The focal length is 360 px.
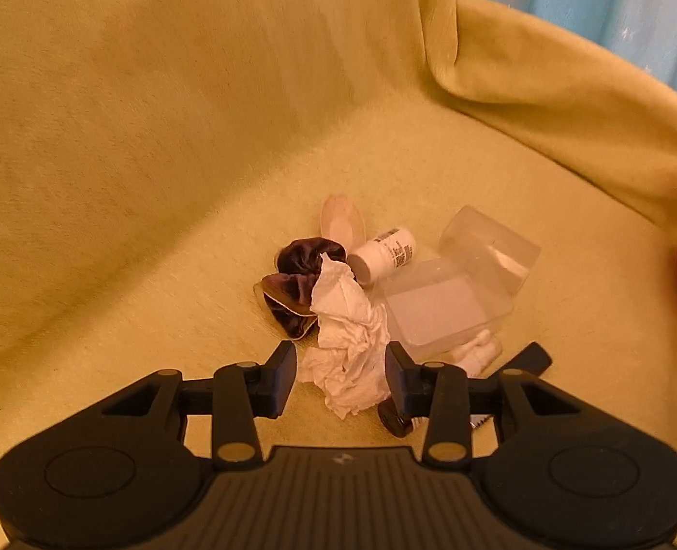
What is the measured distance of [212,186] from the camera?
0.269 m

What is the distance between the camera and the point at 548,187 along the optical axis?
353 mm

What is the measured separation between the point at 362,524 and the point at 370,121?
410 millimetres

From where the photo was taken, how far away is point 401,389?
0.102 metres

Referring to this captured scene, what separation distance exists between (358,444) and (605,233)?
0.335 m

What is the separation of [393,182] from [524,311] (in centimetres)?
16.5

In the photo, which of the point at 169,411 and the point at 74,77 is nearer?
the point at 169,411

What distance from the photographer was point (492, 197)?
328 mm

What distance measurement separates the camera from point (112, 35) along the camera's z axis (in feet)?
0.434

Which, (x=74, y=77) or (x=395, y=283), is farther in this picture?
(x=395, y=283)

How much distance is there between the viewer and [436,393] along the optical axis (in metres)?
0.085

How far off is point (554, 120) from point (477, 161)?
0.479 feet

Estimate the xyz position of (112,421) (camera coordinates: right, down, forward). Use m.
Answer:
(-0.049, 0.032, 0.063)

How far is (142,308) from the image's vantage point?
0.228 m

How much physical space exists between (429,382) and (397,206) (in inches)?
8.92

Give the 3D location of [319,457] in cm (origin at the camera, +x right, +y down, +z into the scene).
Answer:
(-0.3, 3.4, 6.1)

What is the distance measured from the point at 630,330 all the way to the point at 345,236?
0.262 metres

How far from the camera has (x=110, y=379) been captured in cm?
19.5

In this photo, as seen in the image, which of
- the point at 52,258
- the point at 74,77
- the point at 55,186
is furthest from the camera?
the point at 52,258

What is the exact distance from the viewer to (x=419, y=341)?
22.7 cm

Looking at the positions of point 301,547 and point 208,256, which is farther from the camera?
point 208,256

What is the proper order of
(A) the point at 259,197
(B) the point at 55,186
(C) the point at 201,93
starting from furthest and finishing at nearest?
1. (A) the point at 259,197
2. (C) the point at 201,93
3. (B) the point at 55,186

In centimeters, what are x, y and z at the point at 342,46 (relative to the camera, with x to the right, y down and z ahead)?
(0.3, -22.4, 30.5)
